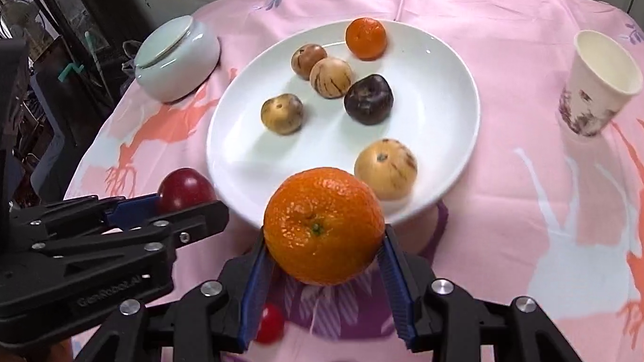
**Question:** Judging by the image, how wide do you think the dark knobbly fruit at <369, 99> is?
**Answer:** 4.4 centimeters

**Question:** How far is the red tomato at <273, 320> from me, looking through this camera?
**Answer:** 17.8 centimeters

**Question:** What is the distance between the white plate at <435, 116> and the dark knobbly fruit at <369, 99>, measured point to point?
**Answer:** 6.1 centimeters

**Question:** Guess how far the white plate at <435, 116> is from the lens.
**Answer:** 24.5 centimeters

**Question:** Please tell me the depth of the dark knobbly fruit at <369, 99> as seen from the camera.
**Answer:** 24.6 centimeters

